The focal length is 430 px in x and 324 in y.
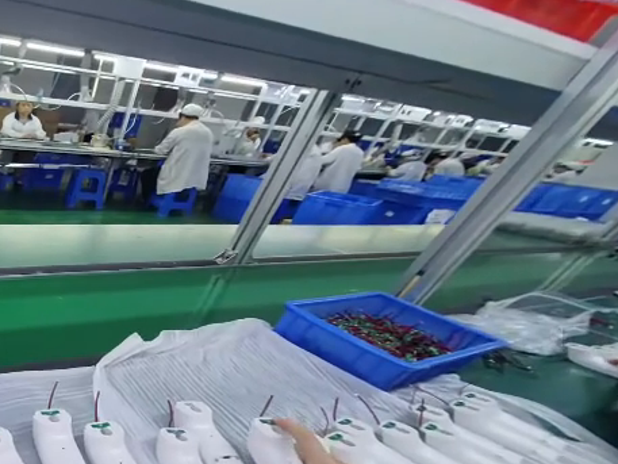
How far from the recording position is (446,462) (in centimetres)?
51.5

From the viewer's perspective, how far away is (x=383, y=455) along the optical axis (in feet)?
1.570

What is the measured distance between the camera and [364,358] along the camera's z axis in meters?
0.645

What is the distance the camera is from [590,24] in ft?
2.792

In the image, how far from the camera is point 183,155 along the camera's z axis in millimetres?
4443

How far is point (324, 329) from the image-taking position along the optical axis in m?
0.668

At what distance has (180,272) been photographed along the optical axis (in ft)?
3.269

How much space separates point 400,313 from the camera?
868mm

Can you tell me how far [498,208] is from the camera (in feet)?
2.868
